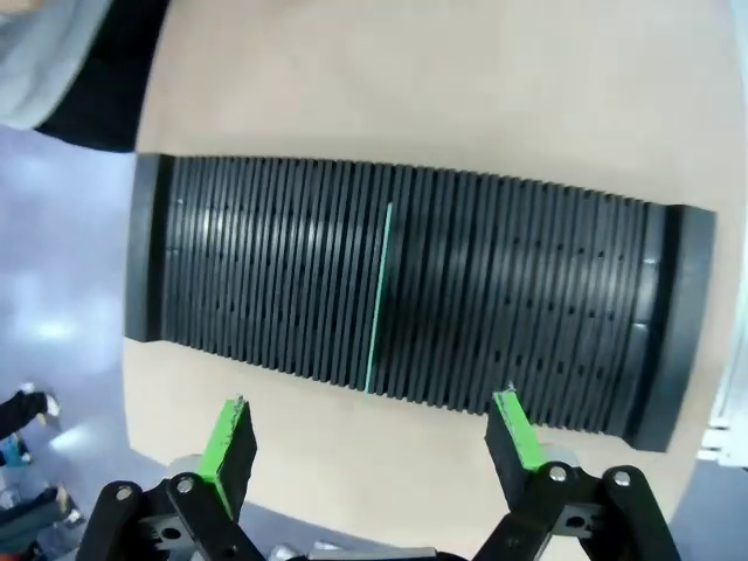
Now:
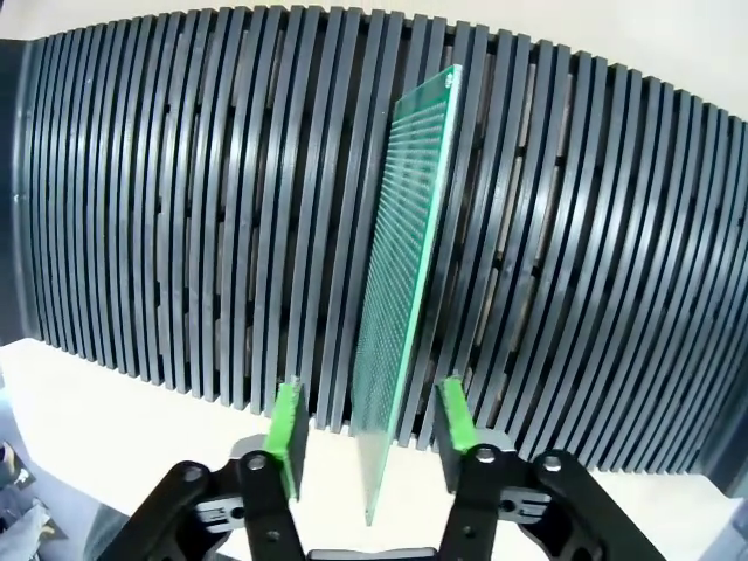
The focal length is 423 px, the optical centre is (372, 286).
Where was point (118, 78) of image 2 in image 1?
[242, 190]
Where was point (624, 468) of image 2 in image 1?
[547, 423]
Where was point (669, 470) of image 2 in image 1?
[585, 428]
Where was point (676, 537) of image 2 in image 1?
hidden
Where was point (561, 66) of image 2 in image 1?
[472, 182]
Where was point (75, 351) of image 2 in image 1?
[200, 348]
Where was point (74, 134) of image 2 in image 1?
[214, 218]
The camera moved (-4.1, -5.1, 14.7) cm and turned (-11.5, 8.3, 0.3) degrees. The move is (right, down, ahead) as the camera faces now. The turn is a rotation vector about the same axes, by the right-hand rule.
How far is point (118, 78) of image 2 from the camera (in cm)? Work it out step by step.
Match in image 1: (242, 190)
Lens distortion: too large to triangulate
Estimated depth ≈ 15.4 cm
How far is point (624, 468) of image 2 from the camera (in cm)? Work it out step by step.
Match in image 1: (547, 423)
Lens distortion: too large to triangulate
Estimated depth ≈ 17.7 cm
